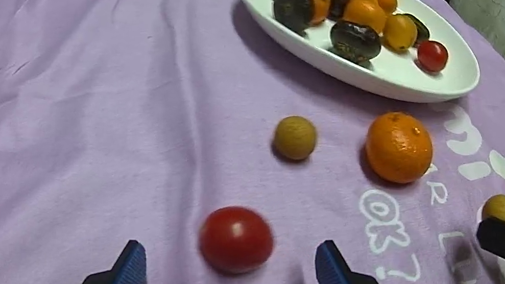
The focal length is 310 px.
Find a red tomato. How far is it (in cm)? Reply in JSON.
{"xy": [235, 239], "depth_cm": 12.6}
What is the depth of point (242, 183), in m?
0.17
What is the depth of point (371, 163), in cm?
17.5
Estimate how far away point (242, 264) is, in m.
0.13
